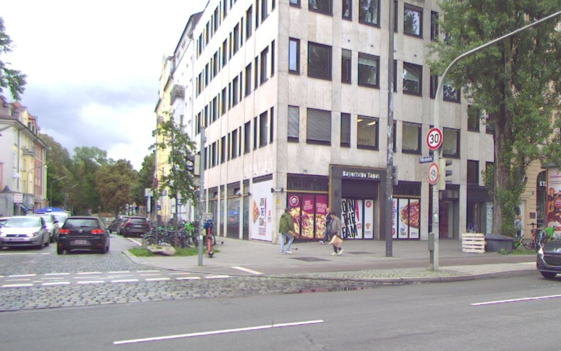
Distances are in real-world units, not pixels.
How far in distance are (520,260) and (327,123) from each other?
13.3 metres

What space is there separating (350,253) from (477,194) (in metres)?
16.6

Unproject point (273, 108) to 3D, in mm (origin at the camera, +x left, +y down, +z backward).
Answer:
(276, -3164, -25364)

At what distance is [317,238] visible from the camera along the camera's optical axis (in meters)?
25.7

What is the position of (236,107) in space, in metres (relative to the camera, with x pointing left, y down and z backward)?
(2.72, -4.08, -32.48)

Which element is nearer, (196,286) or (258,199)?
(196,286)

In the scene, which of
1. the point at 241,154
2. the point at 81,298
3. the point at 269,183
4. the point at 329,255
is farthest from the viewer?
the point at 241,154

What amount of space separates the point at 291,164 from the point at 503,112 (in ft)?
34.1

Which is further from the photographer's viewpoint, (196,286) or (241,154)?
(241,154)

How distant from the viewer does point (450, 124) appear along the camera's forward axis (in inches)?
1189

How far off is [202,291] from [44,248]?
20.3 feet

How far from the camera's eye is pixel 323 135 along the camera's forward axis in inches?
1042

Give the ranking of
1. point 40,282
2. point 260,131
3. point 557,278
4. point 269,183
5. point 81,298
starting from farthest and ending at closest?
point 260,131
point 269,183
point 557,278
point 81,298
point 40,282

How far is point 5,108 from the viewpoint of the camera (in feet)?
263

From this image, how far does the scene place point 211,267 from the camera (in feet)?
43.9

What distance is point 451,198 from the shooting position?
3041 centimetres

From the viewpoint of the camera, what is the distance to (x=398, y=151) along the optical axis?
28428mm

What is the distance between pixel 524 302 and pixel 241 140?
2421cm

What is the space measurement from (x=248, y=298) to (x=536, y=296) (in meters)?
5.43

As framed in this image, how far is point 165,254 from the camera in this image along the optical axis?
706 inches

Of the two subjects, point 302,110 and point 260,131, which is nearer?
point 302,110

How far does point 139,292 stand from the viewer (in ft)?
32.0

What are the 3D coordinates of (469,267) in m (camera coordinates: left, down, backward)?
(-5.35, 2.49, -13.54)
